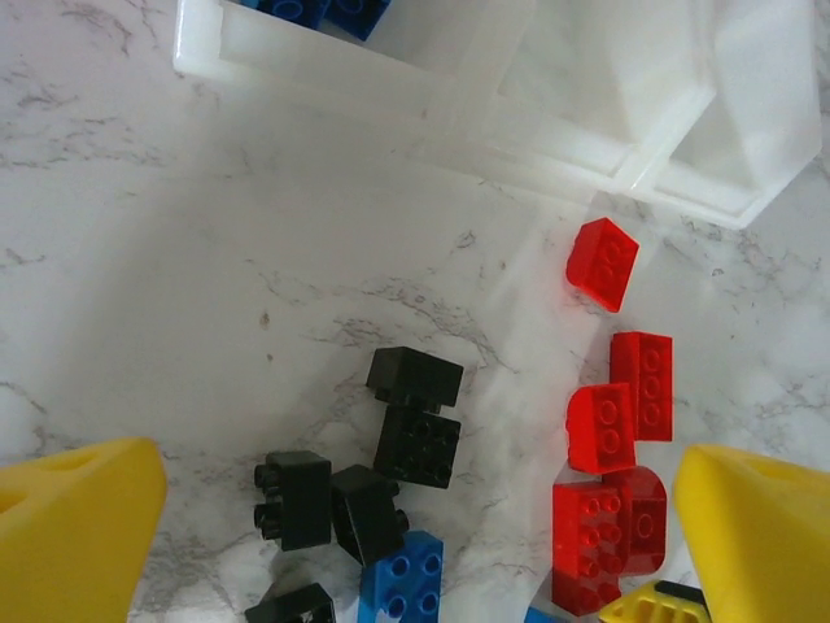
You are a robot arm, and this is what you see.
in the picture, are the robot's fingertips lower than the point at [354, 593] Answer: No.
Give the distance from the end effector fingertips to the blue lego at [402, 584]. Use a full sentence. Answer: The separation between the fingertips and the blue lego at [402, 584] measures 15.2cm.
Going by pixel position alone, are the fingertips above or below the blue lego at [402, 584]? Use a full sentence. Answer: In the image, the fingertips are above the blue lego at [402, 584].
